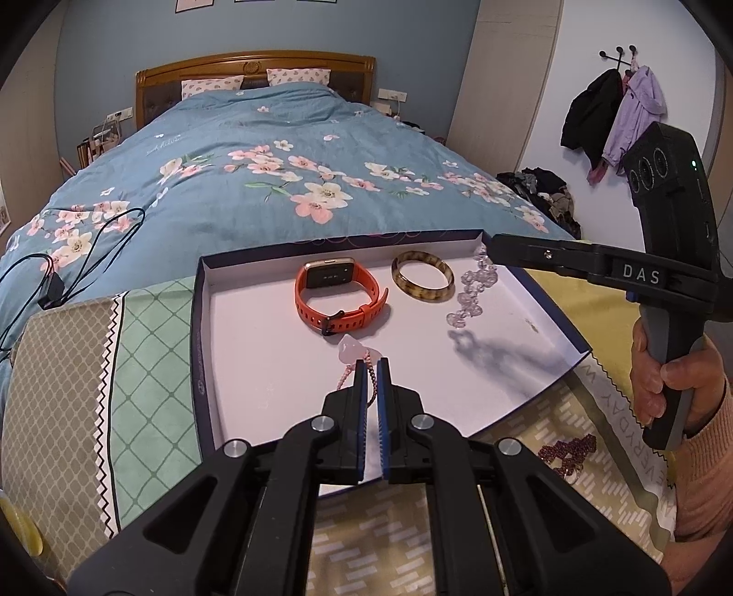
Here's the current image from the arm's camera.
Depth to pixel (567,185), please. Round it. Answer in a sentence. Pixel (567,185) lies at roughly 137 cm from the camera.
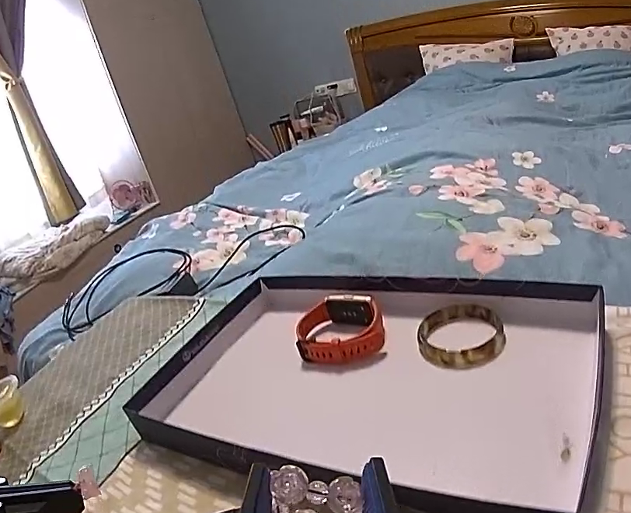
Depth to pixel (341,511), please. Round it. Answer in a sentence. Pixel (341,511) lies at roughly 13 cm from the camera.
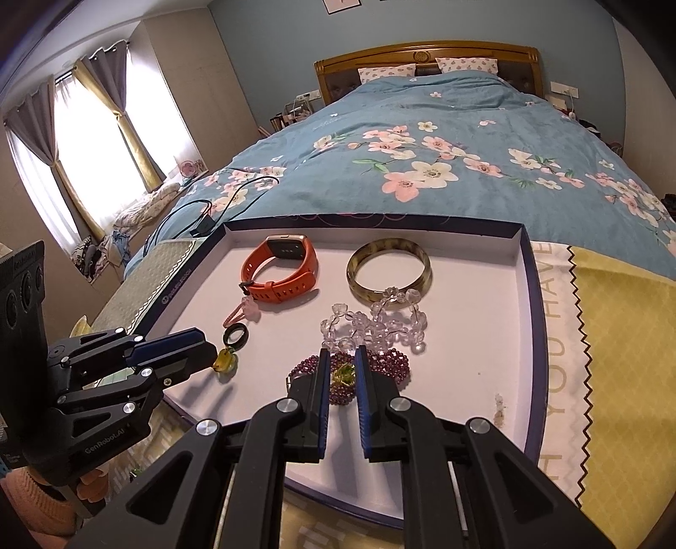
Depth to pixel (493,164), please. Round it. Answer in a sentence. Pixel (493,164) lies at roughly 44 cm from the camera.
